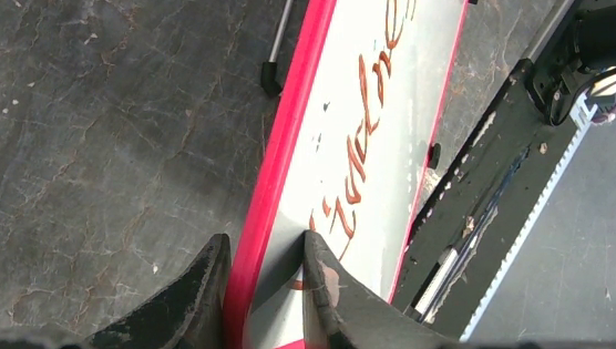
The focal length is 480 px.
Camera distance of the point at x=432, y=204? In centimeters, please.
44.5 centimetres

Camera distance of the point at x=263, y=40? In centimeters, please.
34.6 centimetres

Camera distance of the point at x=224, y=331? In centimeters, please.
11.4 centimetres

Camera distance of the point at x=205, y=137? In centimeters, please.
32.4 centimetres

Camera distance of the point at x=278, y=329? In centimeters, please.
13.6 centimetres

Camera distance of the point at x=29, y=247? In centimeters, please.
26.7 centimetres

